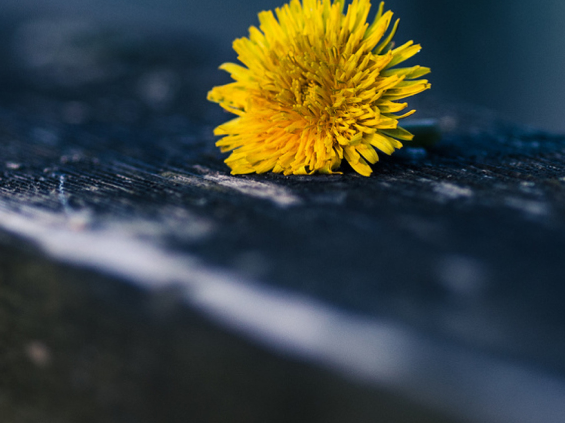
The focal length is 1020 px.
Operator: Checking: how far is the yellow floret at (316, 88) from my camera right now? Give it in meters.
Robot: About 0.160 m
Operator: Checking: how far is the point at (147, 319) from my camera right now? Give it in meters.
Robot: About 0.125 m
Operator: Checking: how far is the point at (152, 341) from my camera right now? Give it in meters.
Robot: About 0.125 m
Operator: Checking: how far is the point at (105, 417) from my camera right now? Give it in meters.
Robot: About 0.130 m
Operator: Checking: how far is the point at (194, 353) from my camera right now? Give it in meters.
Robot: About 0.121 m
